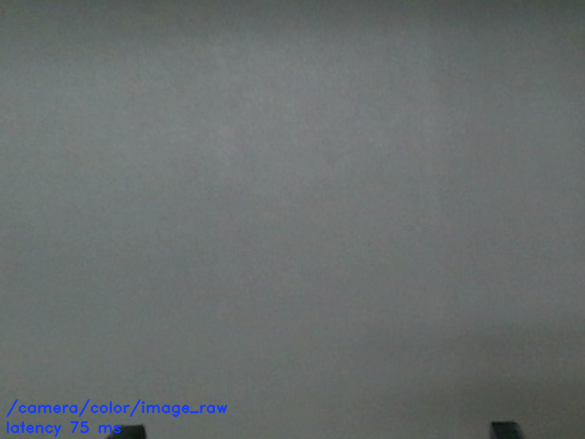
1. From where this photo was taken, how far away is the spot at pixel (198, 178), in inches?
24.1 in
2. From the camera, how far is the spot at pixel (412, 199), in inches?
22.7 in
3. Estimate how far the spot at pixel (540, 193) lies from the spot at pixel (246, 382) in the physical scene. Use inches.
14.0 in
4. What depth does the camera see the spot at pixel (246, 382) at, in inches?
24.2 in
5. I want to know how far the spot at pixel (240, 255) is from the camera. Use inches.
24.0 in
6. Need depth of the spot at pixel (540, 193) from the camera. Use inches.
21.8 in
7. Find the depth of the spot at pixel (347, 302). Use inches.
23.3 in
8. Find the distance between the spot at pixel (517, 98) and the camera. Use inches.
21.8 in
